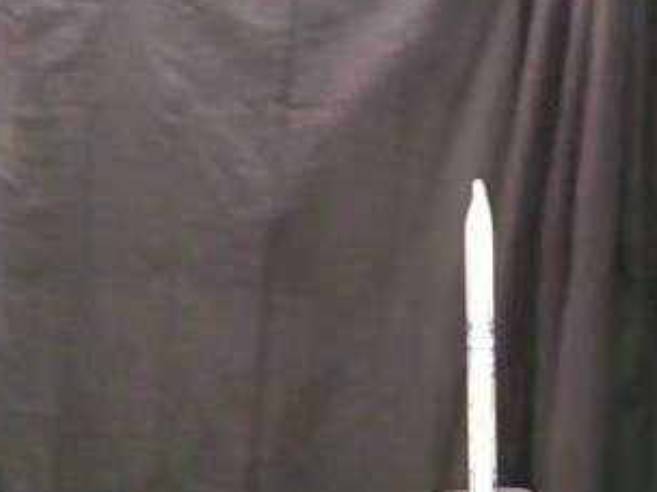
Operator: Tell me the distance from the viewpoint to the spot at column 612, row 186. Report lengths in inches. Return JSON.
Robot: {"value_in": 38.2}
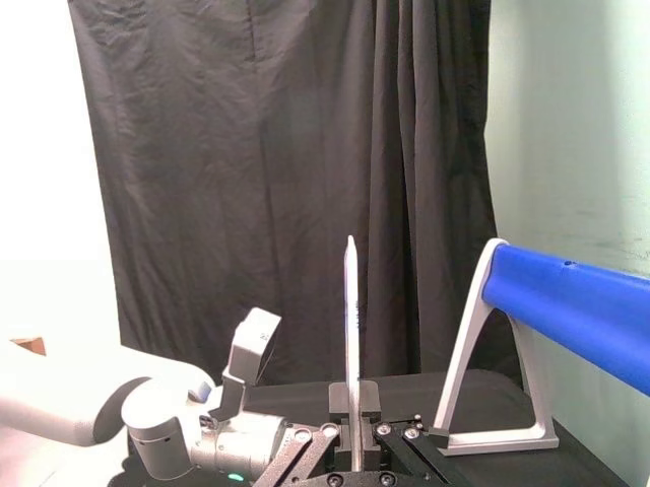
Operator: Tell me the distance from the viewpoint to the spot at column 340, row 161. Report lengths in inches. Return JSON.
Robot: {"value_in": 46.1}
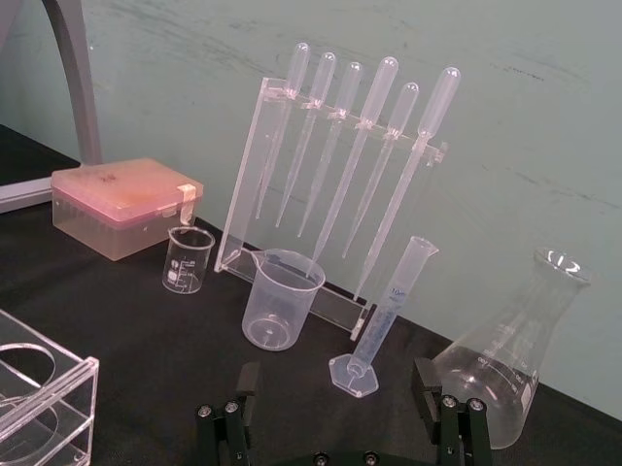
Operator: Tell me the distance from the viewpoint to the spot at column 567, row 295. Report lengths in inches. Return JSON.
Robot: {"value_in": 9.7}
